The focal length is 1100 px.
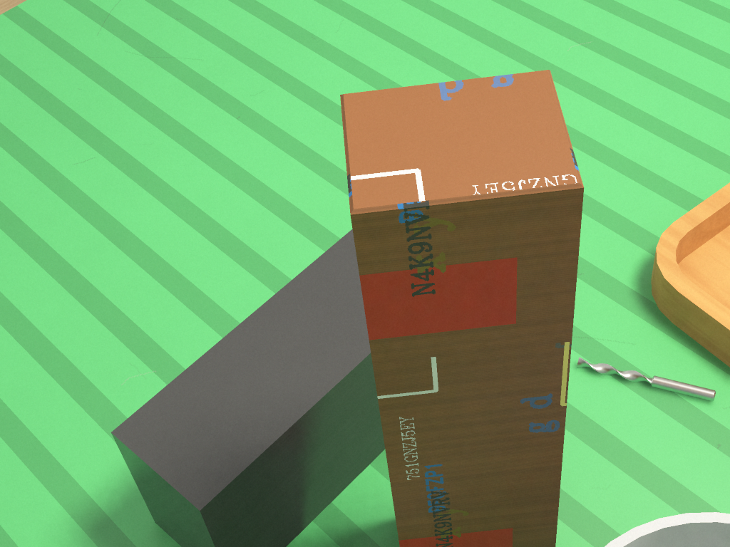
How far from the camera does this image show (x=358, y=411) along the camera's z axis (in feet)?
1.295

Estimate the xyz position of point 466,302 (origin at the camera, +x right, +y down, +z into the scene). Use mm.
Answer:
(23, 7, 254)

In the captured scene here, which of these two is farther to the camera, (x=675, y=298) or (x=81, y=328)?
(x=81, y=328)

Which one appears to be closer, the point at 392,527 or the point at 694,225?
the point at 392,527

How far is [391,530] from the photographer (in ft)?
1.325

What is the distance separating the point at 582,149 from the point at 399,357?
28.6 cm

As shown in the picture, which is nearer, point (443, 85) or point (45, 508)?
point (443, 85)

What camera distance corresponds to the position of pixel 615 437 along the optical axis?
0.421 meters

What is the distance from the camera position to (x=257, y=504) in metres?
0.372

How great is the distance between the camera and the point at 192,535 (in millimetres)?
379

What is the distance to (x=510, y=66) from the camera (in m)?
0.571

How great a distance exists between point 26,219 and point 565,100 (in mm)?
270

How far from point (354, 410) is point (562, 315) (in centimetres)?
14.6

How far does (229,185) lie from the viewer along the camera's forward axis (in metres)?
0.532

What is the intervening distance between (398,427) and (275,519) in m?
0.113

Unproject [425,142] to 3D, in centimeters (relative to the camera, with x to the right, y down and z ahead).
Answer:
(1.3, -2.9, 24.1)

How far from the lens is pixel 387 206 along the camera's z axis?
23.0 centimetres
